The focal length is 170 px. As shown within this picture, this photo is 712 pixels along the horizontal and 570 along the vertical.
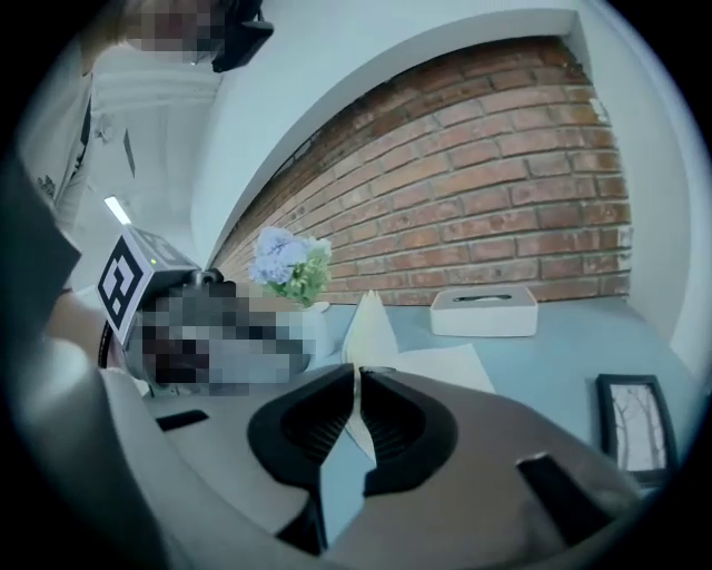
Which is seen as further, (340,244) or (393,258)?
(340,244)

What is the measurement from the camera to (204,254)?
225.7cm

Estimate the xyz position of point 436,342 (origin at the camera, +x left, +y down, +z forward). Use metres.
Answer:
(-0.167, 0.123, 0.320)

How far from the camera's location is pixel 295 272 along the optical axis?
26.5 cm

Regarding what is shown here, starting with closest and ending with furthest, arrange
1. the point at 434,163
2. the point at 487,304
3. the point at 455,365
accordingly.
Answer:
the point at 455,365
the point at 487,304
the point at 434,163

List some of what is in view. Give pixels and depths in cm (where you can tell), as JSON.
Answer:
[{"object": "white tissue box", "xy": [484, 312], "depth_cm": 26.9}, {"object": "cream sheet", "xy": [368, 321]}]

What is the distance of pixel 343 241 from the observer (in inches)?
23.81

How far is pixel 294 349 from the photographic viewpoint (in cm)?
13.1

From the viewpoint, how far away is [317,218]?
64.3 centimetres

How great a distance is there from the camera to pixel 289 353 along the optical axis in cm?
12.4

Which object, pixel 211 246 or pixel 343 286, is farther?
pixel 211 246

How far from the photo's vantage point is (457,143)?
0.978ft

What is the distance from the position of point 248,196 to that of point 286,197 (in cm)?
27.9

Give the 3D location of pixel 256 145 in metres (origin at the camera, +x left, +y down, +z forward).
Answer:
(0.424, -0.585, 0.529)

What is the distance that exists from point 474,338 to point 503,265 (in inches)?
8.05

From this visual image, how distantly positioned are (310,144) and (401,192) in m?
0.43

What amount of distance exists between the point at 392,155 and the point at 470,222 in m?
0.28

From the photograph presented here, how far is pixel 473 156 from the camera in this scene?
11.48 inches
